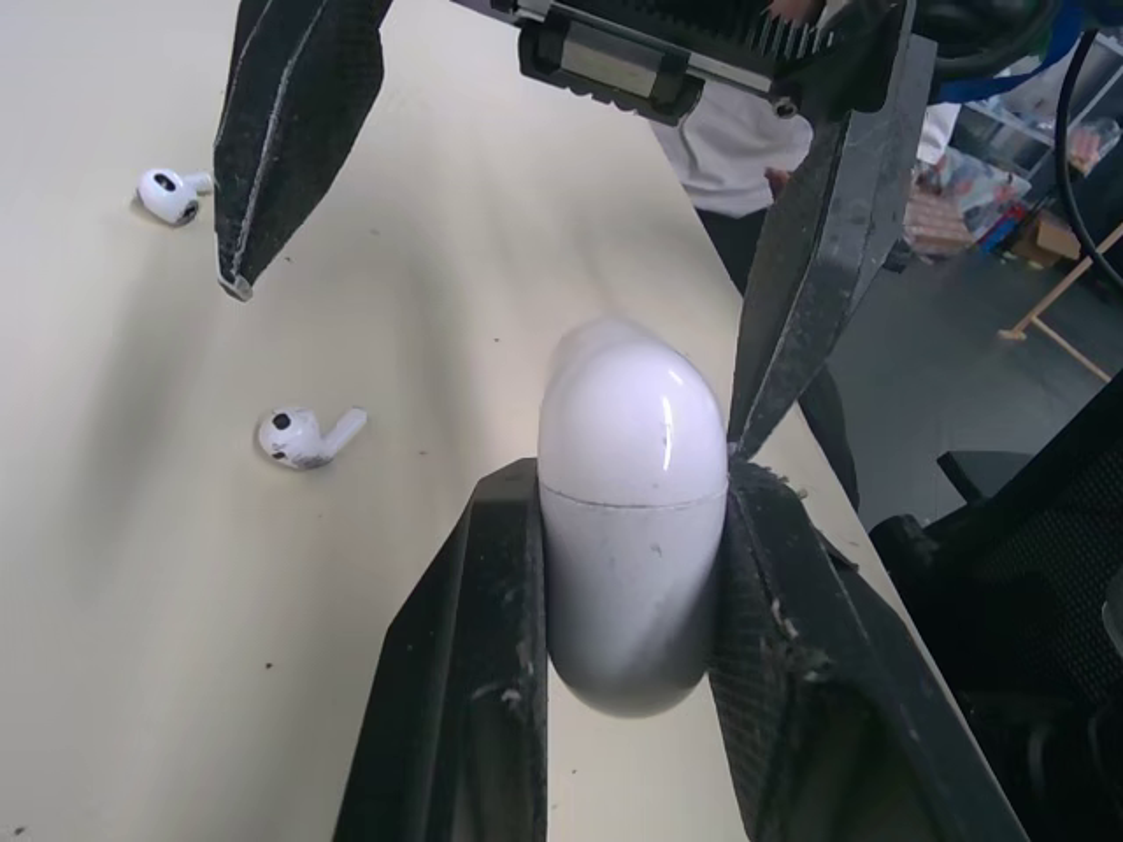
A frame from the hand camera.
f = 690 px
How long is the held case please? A rough figure will do.

0.04 metres.

Is the held case more than 0.008 metres wide, edge to edge?

Yep.

What distance is the held case from the camera at? A rough figure will do.

0.07 metres.

